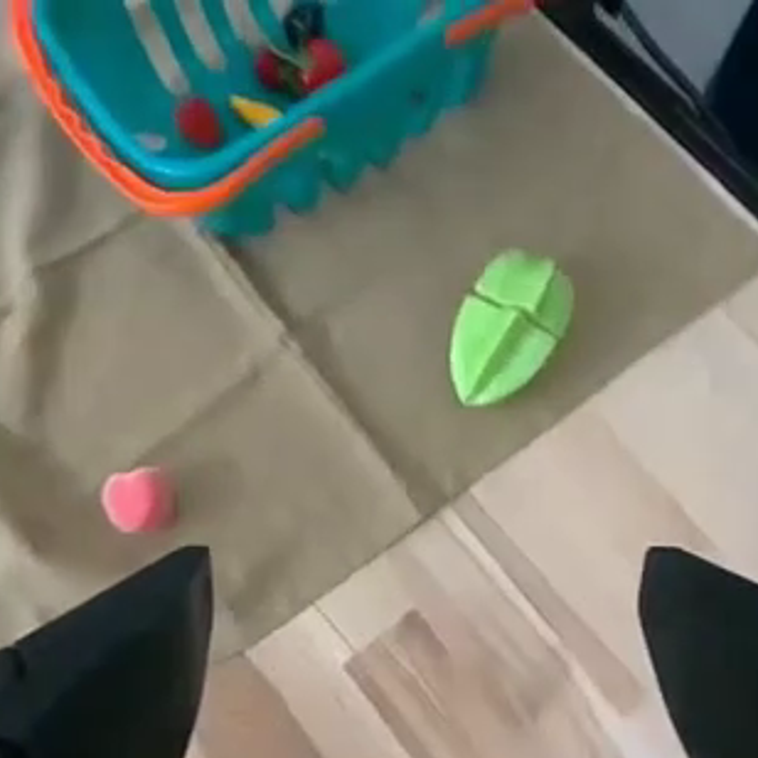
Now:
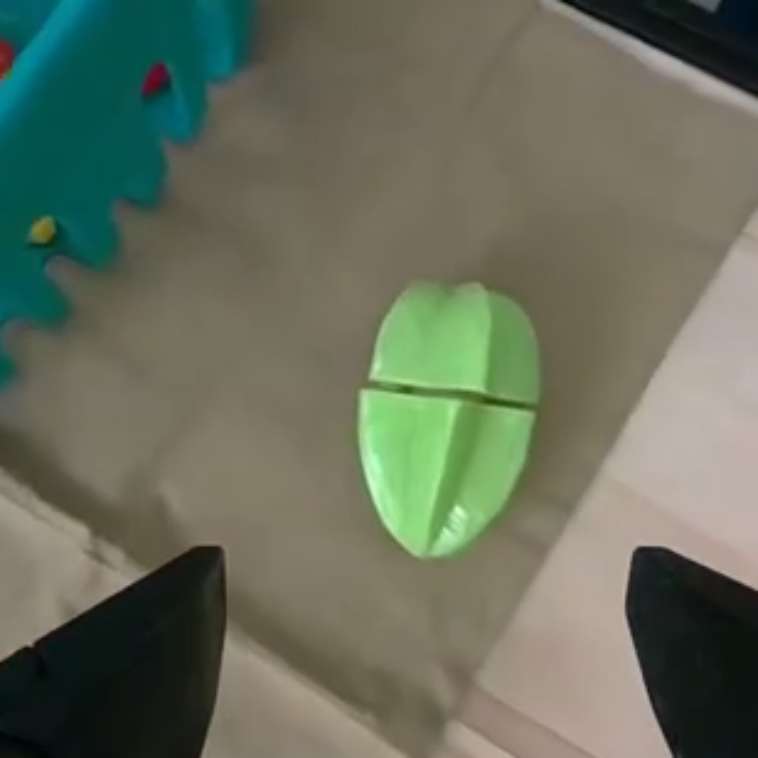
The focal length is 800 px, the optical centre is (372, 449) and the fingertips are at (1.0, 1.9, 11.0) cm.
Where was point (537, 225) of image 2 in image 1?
[602, 248]
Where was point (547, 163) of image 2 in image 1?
[622, 217]
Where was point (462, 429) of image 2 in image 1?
[512, 331]
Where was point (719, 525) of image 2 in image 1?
[648, 458]
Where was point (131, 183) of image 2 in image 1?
[378, 149]
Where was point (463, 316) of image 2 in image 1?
[535, 270]
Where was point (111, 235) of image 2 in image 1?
[355, 176]
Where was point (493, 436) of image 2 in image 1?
[528, 345]
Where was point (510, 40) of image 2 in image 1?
[626, 142]
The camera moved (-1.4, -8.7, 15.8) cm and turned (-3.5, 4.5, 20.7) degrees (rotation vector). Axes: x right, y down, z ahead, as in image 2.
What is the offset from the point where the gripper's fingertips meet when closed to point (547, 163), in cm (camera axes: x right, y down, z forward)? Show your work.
In image 1: (622, 217)
Lens distortion: small
With the camera's turn undone = (622, 217) rotated by (3.5, -4.5, -20.7) degrees = (454, 105)
Parallax in x = 454 − 547 = -93 px
Pixels from centre = 454 − 372 = 82 px
Depth = (focal length × move right − pixels from centre × move ahead) / parallax = (800 × (-1.4) − 82 × 15.8) / (-93) = (-1120 − 1295.6) / (-93) = -2415.6 / (-93) = 26.0 cm
Right of the camera = (x − centre x) × depth / focal length = (547 − 372) × 26.0 / 800 = 5.7 cm
Down from the camera = (y − centre y) × depth / focal length = (163 − 449) × 26.0 / 800 = -9.3 cm
Offset = (right, down, depth) − fingertips = (5.7, -9.3, 26.0) − (1.0, 1.9, 11.0) = (4.7, -11.2, 15.0) cm
Is that point where the fingertips would close? no
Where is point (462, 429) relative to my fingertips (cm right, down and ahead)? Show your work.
In image 1: (512, 331)
Lens distortion: small
With the camera's turn undone = (512, 331) rotated by (3.5, -4.5, -20.7) degrees = (391, 252)
Parallax in y = 252 − 429 = -177 px
Pixels from centre = 252 − 449 = -197 px
Depth = (focal length × move down − pixels from centre × move ahead) / parallax = (800 × (-8.7) − (-197) × 15.8) / (-177) = (-6960 − (-3112.6)) / (-177) = -3847.4 / (-177) = 21.7 cm
Right of the camera = (x − centre x) × depth / focal length = (462 − 372) × 21.7 / 800 = 2.4 cm
Down from the camera = (y − centre y) × depth / focal length = (429 − 449) × 21.7 / 800 = -0.5 cm
Offset = (right, down, depth) − fingertips = (2.4, -0.5, 21.7) − (1.0, 1.9, 11.0) = (1.4, -2.4, 10.7) cm
Is that point where the fingertips would close? no
